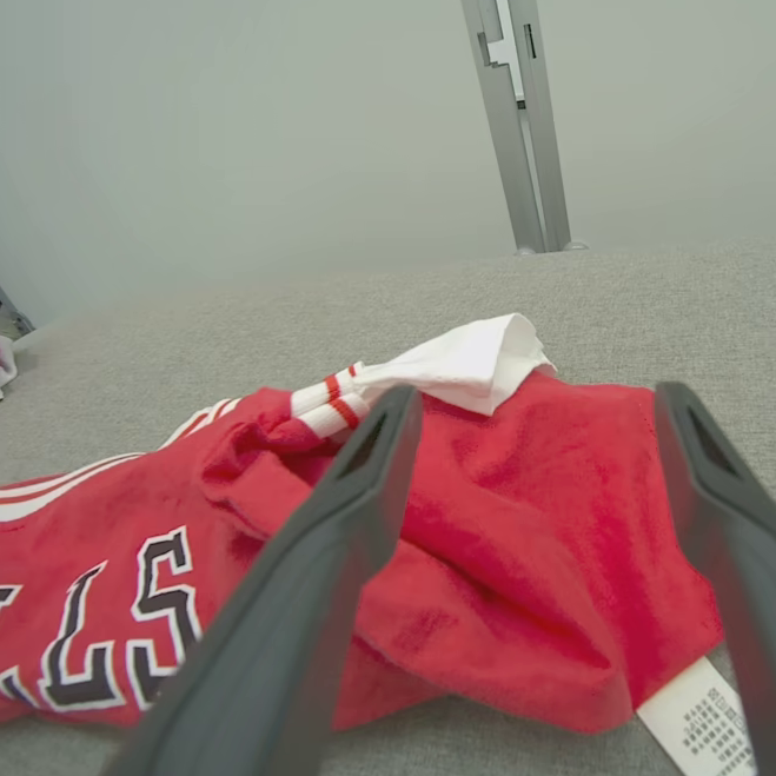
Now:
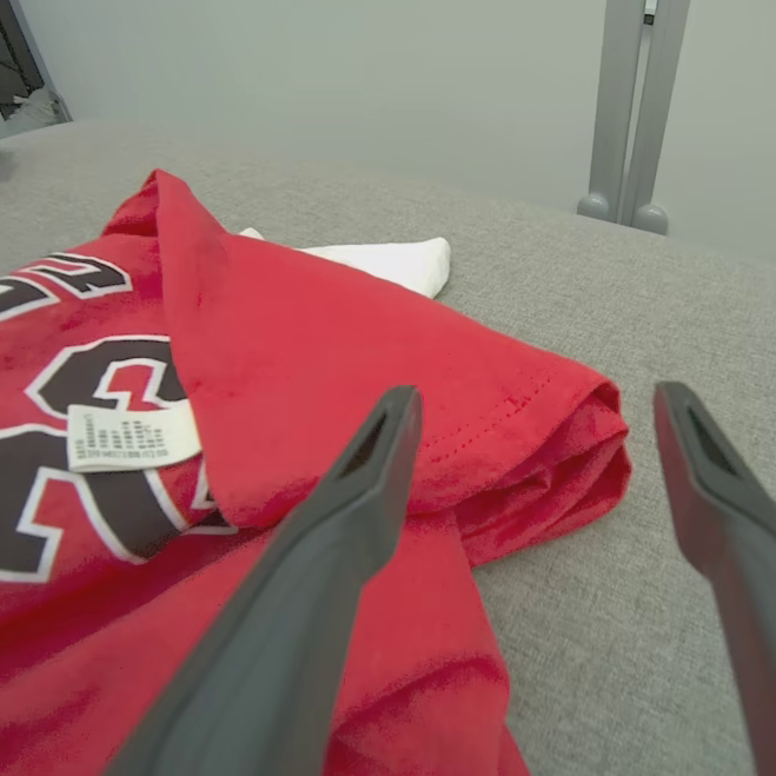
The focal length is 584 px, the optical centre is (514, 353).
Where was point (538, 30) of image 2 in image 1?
[436, 134]
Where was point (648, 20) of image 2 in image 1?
[520, 105]
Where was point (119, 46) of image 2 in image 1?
[72, 253]
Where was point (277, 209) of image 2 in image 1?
[276, 317]
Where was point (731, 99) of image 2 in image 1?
[605, 141]
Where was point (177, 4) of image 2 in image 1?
[119, 202]
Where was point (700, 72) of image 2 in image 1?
[573, 128]
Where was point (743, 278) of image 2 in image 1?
[651, 257]
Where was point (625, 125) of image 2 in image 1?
[529, 187]
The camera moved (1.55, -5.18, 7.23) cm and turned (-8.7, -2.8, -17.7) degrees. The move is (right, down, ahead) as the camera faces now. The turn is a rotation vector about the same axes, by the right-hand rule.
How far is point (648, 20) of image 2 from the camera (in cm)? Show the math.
Match in image 1: (520, 105)
Lens distortion: small
With the camera's turn undone = (520, 105) rotated by (8.7, 2.8, 17.7) degrees = (646, 12)
Disparity in y = 12 - 20 = -8 px, too small to triangulate
Estimated depth ≈ 55.9 cm
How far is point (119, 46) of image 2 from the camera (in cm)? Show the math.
Match in image 1: (72, 253)
Lens distortion: too large to triangulate
Estimated depth ≈ 85.6 cm
